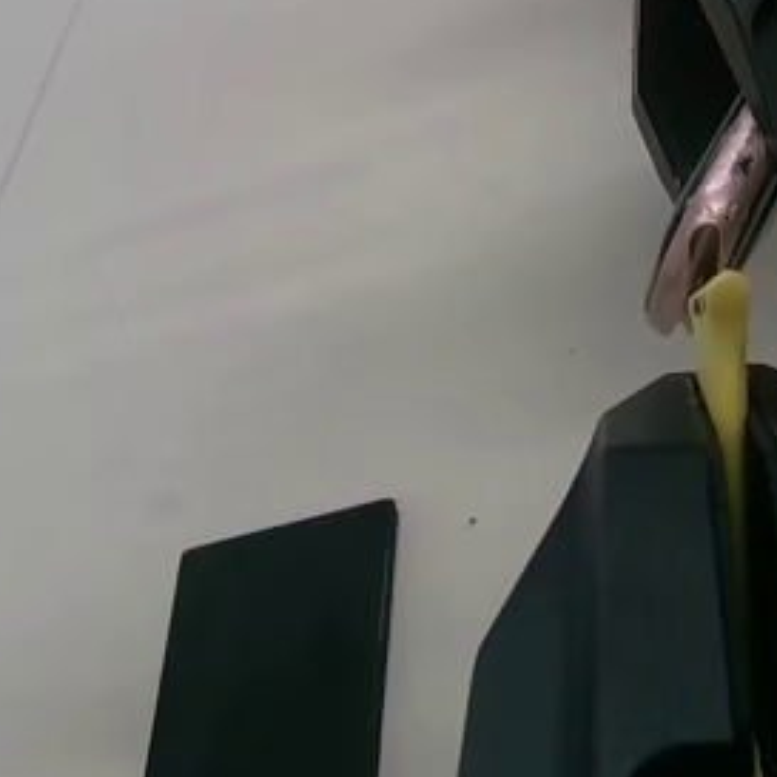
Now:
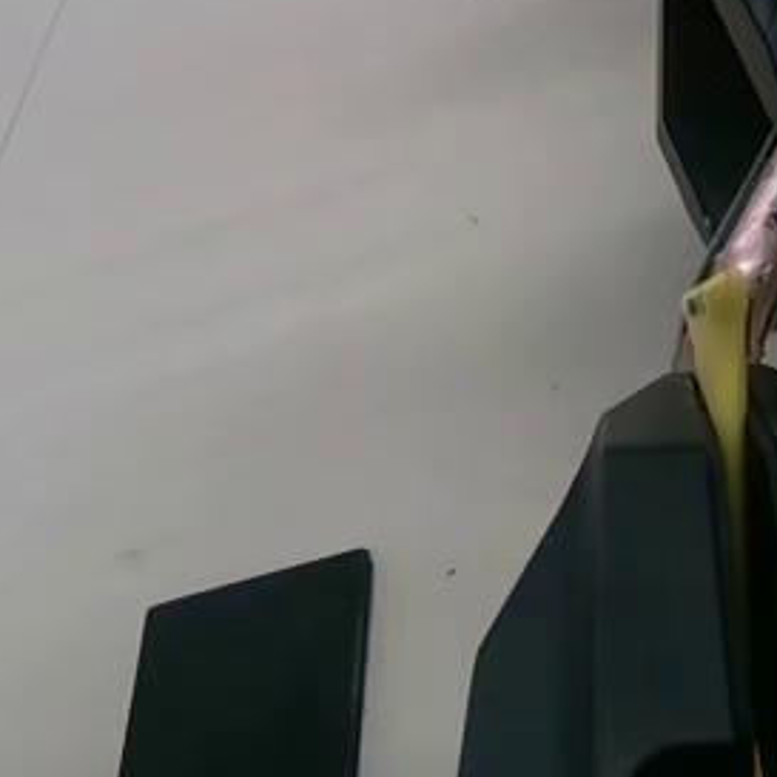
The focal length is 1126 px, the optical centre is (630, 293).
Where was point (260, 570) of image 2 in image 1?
[288, 519]
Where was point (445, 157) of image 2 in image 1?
[464, 135]
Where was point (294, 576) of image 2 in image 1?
[321, 524]
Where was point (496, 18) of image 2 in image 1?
[514, 3]
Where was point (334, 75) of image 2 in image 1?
[357, 53]
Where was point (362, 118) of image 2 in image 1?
[385, 95]
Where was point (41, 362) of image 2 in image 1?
[74, 322]
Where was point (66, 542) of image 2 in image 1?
[102, 491]
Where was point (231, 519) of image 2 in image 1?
[260, 471]
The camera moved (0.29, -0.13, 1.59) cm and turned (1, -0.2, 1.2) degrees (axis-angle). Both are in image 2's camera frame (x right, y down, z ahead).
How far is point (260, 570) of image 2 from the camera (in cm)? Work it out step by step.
Match in image 1: (288, 519)
Lens distortion: small
Corrected for the turn = (288, 519) rotated by (-1, 0.2, -1.2) degrees = (296, 546)
Shift in x = 296 - 260 = 36 px
Pixels from centre = 296 - 630 = -334 px
Depth = (focal length · move right - pixels from centre · move ahead) / shift = (1126 · 0.29 - (-334) · 1.59) / 36 = (326.54 - (-531.06)) / 36 = 857.6 / 36 = 23.8 cm
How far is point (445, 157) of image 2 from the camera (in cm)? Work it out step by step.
Match in image 1: (464, 135)
Lens distortion: small
Corrected for the turn = (464, 135) rotated by (-1, 0.2, -1.2) degrees = (465, 159)
Shift in x = 465 - 445 = 20 px
Pixels from centre = 465 - 630 = -165 px
Depth = (focal length · move right - pixels from centre · move ahead) / shift = (1126 · 0.29 - (-165) · 1.59) / 20 = (326.54 - (-262.35)) / 20 = 588.89 / 20 = 29.4 cm
